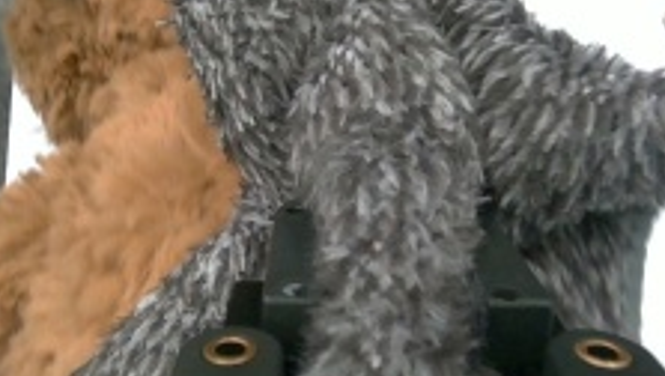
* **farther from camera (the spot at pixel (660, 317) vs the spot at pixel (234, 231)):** the spot at pixel (660, 317)
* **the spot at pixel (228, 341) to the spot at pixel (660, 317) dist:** 195 mm
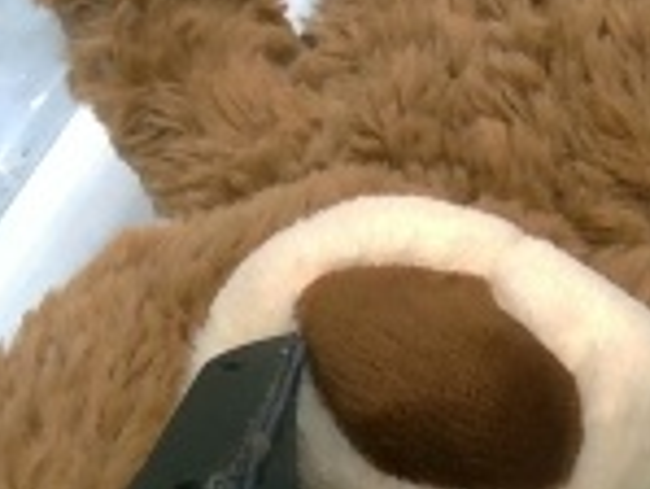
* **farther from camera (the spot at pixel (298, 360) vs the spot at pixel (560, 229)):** the spot at pixel (560, 229)
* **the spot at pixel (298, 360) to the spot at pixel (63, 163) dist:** 204 mm
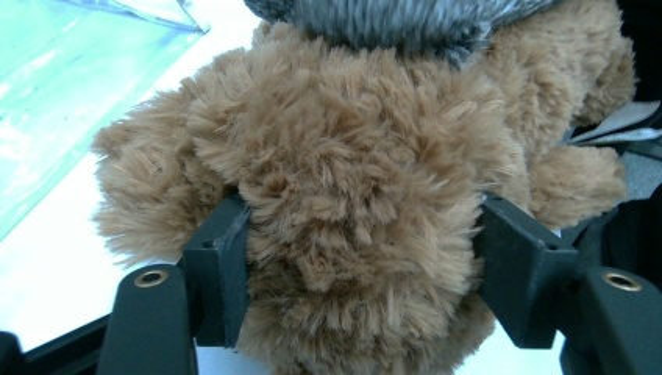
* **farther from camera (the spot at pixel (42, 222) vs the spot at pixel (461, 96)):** the spot at pixel (42, 222)
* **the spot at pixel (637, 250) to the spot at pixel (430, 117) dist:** 307 mm
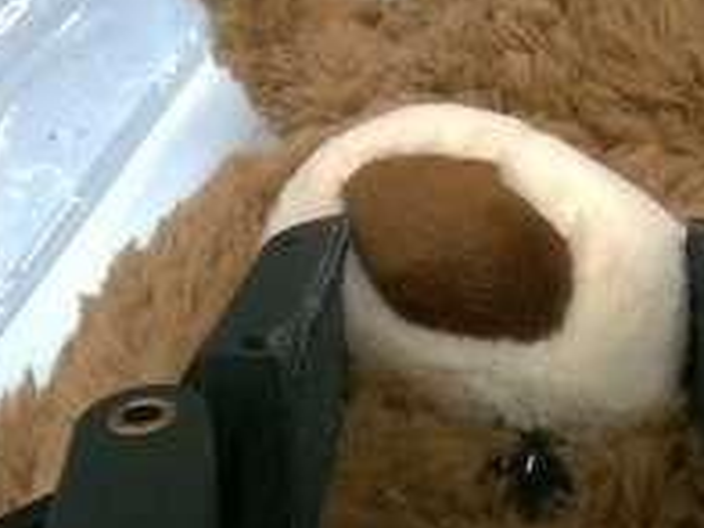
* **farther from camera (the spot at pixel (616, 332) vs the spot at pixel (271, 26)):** the spot at pixel (271, 26)
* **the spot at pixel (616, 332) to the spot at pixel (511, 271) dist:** 15 mm
